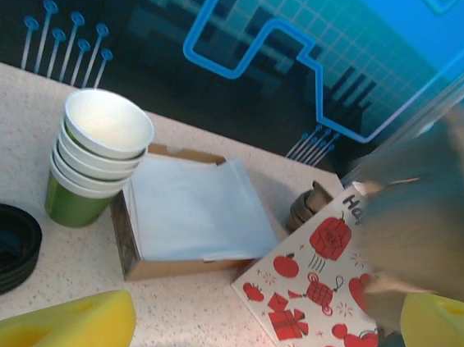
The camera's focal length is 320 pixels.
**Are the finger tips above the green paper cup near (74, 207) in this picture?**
no

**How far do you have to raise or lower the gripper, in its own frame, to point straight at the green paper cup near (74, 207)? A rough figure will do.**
down 11 centimeters

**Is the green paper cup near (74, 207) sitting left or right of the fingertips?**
left

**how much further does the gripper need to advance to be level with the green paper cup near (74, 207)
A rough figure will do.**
25 centimeters

